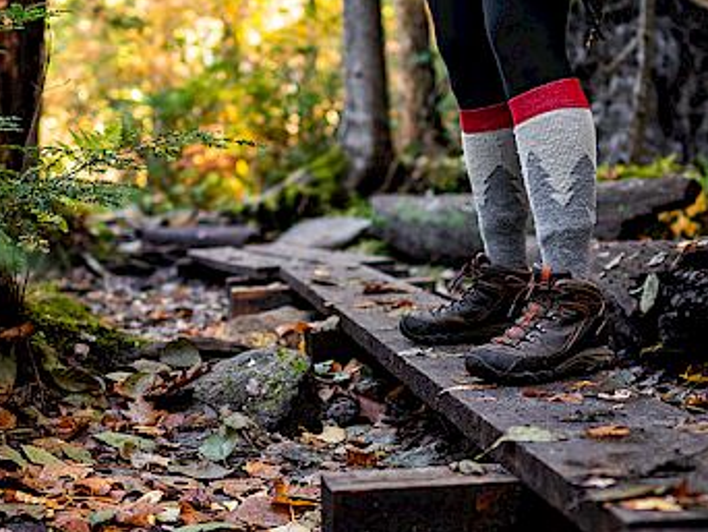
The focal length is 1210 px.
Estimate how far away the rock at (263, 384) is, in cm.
362.7
